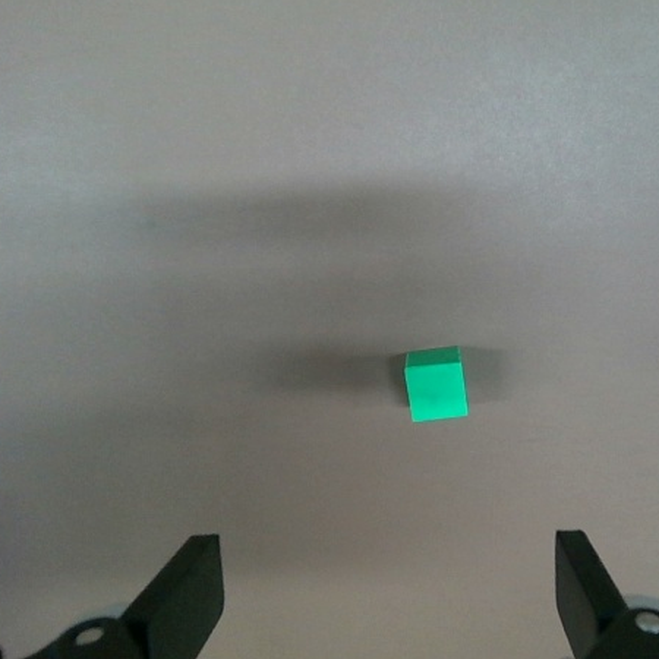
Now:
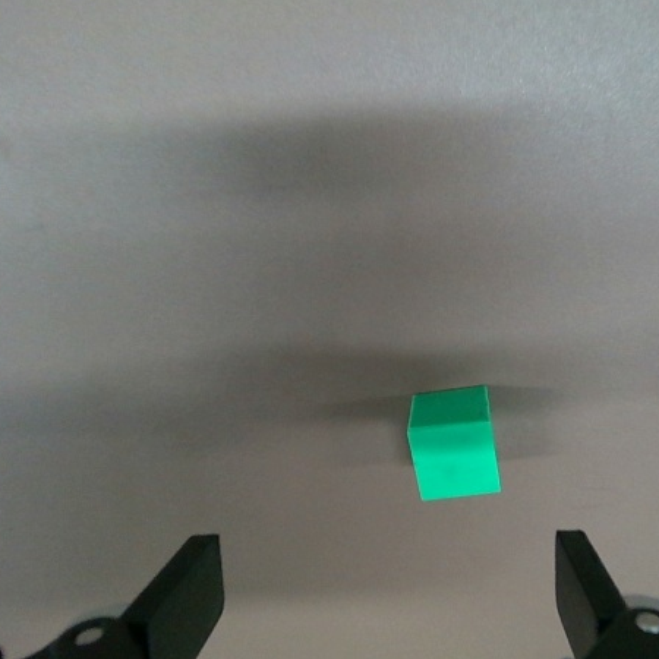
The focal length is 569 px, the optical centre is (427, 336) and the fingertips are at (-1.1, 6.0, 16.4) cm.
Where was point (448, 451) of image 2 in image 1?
[432, 383]
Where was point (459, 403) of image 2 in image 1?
[440, 354]
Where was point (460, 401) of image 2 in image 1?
[441, 353]
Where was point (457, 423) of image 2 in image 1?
[439, 364]
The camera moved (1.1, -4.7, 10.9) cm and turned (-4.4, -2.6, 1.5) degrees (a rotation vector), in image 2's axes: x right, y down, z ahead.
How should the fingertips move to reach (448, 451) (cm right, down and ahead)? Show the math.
In image 1: (432, 383)
Lens distortion: small
Corrected for the turn = (432, 383) rotated by (4.4, 2.6, -1.5) degrees = (458, 339)
Shift in y = 339 - 451 = -112 px
Pixels from centre = 339 - 336 = 3 px
Depth = (focal length * move down - pixels from centre * move ahead) / shift = (569 * (-4.7) - 3 * 10.9) / (-112) = (-2674.3 - 32.7) / (-112) = -2707 / (-112) = 24.2 cm
Right of the camera = (x - centre x) * depth / focal length = (448 - 427) * 24.2 / 569 = 0.9 cm
Down from the camera = (y - centre y) * depth / focal length = (451 - 336) * 24.2 / 569 = 4.9 cm
Offset = (right, down, depth) - fingertips = (0.9, 4.9, 24.2) - (-1.1, 6.0, 16.4) = (2.0, -1.1, 7.8) cm
Between the fingers? no
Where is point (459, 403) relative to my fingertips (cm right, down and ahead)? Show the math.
In image 1: (440, 354)
Lens distortion: small
Corrected for the turn = (440, 354) rotated by (4.4, 2.6, -1.5) degrees = (466, 310)
Shift in y = 310 - 403 = -93 px
Pixels from centre = 310 - 336 = -26 px
Depth = (focal length * move down - pixels from centre * move ahead) / shift = (569 * (-4.7) - (-26) * 10.9) / (-93) = (-2674.3 - (-283.4)) / (-93) = -2390.9 / (-93) = 25.7 cm
Right of the camera = (x - centre x) * depth / focal length = (459 - 427) * 25.7 / 569 = 1.4 cm
Down from the camera = (y - centre y) * depth / focal length = (403 - 336) * 25.7 / 569 = 3.0 cm
Offset = (right, down, depth) - fingertips = (1.4, 3.0, 25.7) - (-1.1, 6.0, 16.4) = (2.5, -3.0, 9.3) cm
Between the fingers? no
